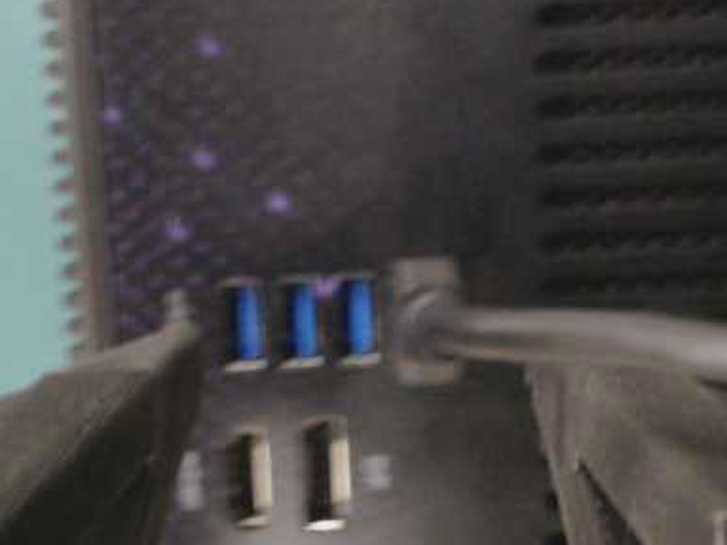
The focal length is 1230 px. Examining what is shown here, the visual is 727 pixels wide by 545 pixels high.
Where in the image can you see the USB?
(422, 318)

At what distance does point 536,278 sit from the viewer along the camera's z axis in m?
0.190

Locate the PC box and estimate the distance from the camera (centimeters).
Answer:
(678, 99), 18.9 centimeters

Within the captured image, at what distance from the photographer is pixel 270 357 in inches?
7.57

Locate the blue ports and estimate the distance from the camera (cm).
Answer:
[298,321], 19.3 cm

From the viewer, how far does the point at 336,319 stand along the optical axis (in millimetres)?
192

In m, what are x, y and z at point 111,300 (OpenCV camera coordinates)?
(-0.039, 0.004, 0.192)

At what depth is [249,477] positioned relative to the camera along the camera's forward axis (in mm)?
196

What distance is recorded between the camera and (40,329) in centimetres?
39.2

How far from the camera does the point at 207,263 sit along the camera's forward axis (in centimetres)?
19.1

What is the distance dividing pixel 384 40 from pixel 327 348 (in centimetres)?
4.8

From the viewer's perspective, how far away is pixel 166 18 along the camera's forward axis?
7.39 inches

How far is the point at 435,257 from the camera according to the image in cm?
19.0

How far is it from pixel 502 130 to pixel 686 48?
3.0 centimetres

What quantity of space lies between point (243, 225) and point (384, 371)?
0.103 ft

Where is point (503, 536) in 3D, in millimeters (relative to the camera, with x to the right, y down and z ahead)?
(22, 42, 194)

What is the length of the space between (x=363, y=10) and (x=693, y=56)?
5.1 centimetres
